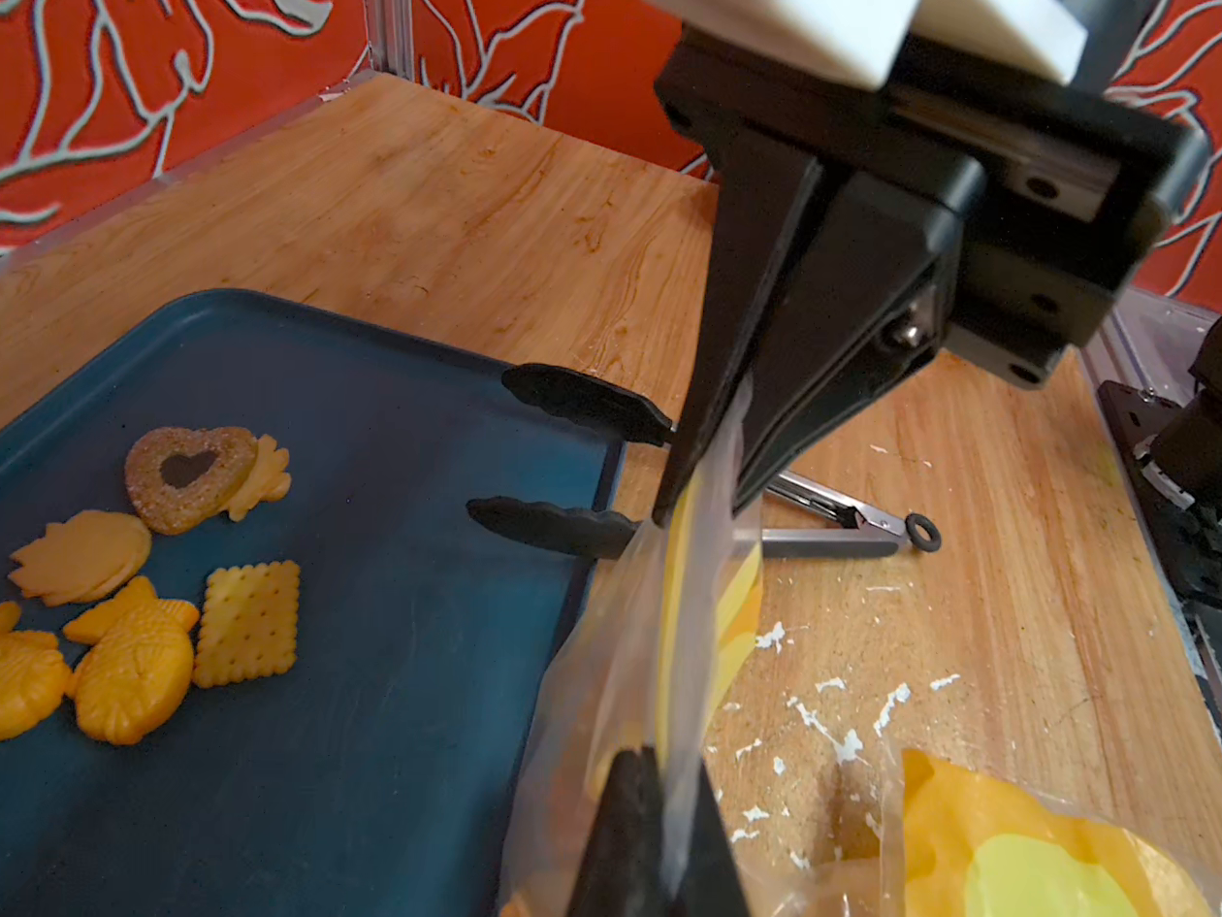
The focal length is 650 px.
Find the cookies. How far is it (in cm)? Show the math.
Pixel: (129, 638)
Edges: (95, 639), (183, 699)
Size in pixels = √((183 - 95)² + (699 - 639)²) = 107 px
Real size ≈ 3.9 cm
Distance = focal length × real size / size in pixels = 650 × 3.9 / 107 = 23.7 cm
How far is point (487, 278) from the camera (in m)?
0.472
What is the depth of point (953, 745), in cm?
30.2
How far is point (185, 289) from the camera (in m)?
0.398
